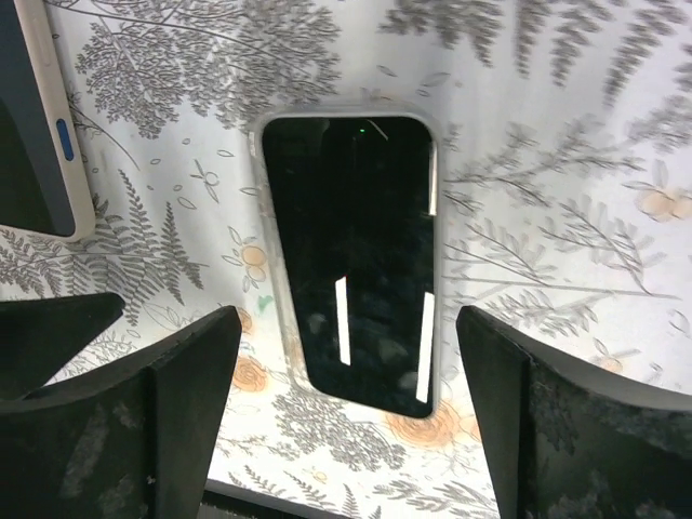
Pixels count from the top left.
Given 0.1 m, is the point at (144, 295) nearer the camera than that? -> no
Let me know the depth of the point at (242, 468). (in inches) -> 11.7 in
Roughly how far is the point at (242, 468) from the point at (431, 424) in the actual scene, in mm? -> 149 mm
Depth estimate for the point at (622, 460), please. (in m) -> 0.061 m
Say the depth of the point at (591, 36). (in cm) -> 13.7 cm
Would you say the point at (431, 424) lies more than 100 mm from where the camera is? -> yes
